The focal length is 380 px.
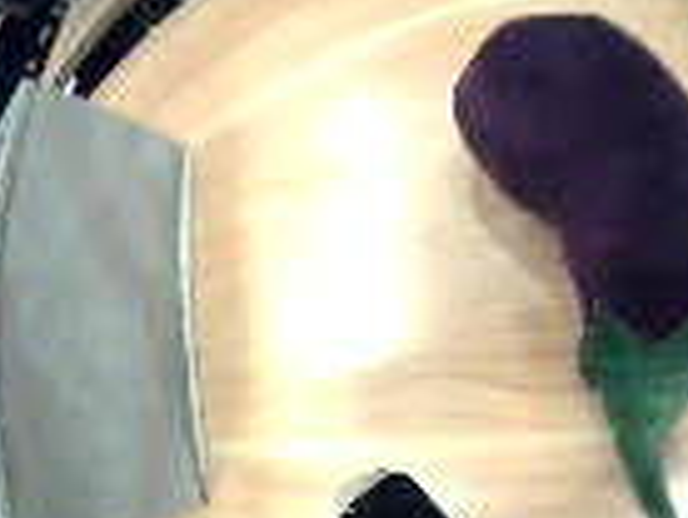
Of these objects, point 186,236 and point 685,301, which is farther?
point 186,236

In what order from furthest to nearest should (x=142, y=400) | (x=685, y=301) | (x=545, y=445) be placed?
(x=142, y=400) → (x=545, y=445) → (x=685, y=301)

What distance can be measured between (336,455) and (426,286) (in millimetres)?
113

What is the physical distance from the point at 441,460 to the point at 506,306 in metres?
0.087

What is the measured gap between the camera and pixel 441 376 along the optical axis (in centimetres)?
18.1

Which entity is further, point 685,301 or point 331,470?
point 331,470

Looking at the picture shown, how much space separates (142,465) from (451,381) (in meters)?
0.210

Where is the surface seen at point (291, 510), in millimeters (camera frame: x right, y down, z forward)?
(-37, 162, 207)

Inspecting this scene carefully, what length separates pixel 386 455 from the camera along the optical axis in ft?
0.607

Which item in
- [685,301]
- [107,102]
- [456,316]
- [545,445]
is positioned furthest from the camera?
[107,102]

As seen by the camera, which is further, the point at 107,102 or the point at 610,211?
the point at 107,102

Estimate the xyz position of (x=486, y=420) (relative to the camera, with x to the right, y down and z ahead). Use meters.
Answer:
(0.071, 0.077, 0.164)

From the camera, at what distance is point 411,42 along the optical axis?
0.789ft

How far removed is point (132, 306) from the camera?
0.809 ft

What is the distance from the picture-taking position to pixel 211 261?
0.953 feet

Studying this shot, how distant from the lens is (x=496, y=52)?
0.133 metres

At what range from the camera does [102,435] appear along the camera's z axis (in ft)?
0.643

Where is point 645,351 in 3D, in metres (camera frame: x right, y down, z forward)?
(0.100, 0.024, 0.100)

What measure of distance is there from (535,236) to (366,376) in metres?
0.117

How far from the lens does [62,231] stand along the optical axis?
219 millimetres

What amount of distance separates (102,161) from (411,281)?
242 millimetres

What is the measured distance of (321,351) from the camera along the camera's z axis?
0.222 metres

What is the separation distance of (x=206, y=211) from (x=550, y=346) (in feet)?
0.881
